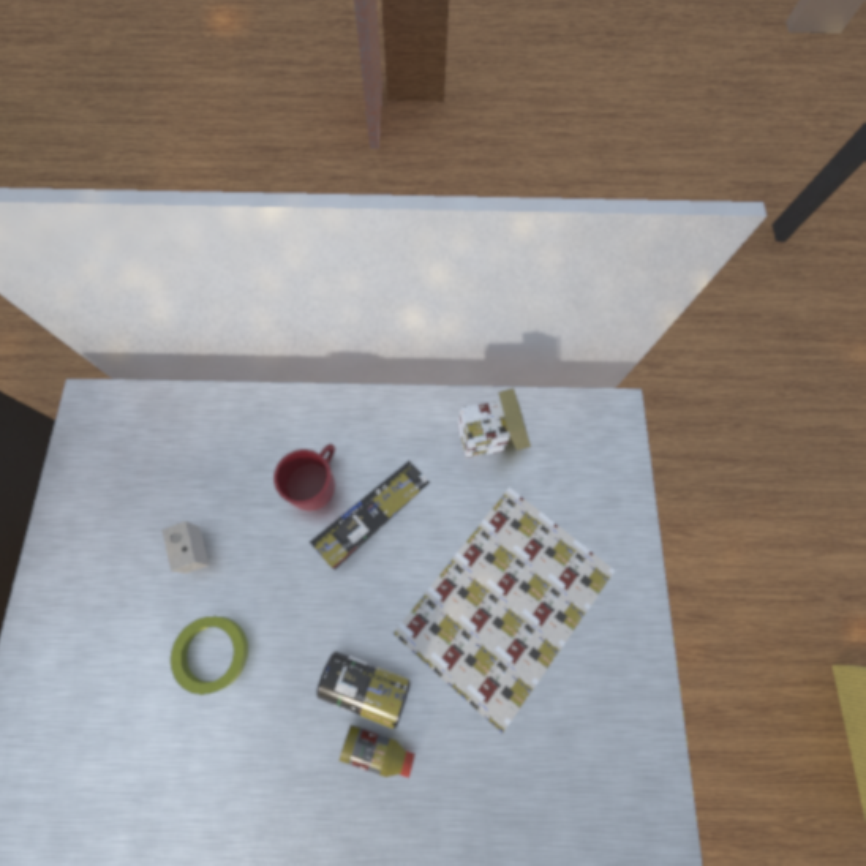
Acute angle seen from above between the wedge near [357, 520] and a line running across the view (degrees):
43
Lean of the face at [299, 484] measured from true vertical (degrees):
89
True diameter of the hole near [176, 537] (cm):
2
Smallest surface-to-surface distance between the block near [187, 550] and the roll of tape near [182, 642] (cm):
8
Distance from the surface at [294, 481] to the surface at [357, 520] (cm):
13
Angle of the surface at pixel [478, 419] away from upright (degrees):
90
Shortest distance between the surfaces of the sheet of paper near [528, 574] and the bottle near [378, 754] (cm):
10
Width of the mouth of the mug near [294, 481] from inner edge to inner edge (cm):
8
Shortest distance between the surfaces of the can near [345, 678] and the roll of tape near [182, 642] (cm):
12
